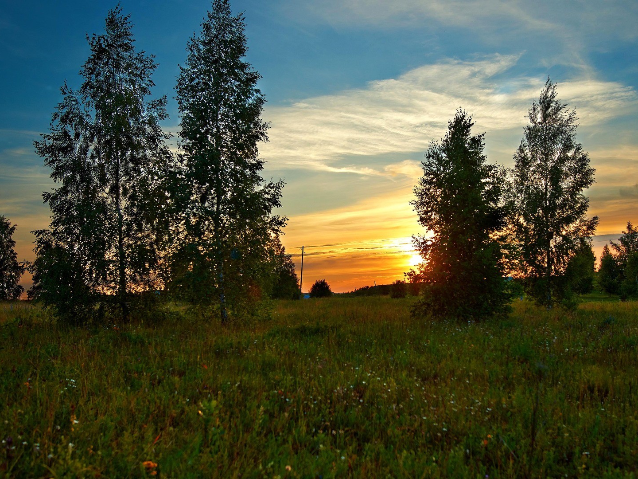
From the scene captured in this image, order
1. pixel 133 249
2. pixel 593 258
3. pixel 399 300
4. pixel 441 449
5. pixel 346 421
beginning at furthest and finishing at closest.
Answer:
pixel 399 300 → pixel 593 258 → pixel 133 249 → pixel 346 421 → pixel 441 449

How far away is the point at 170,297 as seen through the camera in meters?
14.2

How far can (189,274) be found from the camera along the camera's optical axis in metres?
13.7

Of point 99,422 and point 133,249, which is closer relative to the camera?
point 99,422

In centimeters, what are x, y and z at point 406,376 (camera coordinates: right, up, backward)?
(160, -248, -681)

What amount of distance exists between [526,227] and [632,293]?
145ft

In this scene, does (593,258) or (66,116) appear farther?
(593,258)

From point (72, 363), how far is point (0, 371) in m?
1.00

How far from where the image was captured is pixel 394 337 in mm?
10162

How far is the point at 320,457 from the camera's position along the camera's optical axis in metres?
4.10

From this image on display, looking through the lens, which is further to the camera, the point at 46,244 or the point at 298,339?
the point at 46,244

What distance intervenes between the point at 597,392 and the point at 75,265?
1489 cm

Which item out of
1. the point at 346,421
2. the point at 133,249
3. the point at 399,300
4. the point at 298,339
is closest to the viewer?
the point at 346,421

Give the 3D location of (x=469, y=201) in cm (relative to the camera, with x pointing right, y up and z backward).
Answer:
(602, 150, -1476)

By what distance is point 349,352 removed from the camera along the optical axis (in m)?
8.59

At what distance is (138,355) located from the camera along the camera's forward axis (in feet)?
26.4

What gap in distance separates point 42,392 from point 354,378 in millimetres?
4472

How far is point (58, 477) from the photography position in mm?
3400

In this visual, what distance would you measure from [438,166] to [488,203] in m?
2.58

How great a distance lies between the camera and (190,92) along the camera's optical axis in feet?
49.1

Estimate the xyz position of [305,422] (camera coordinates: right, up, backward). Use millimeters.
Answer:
(-164, -2373, -4964)

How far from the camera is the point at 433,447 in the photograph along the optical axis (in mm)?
4435

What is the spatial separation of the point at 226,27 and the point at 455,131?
1024cm
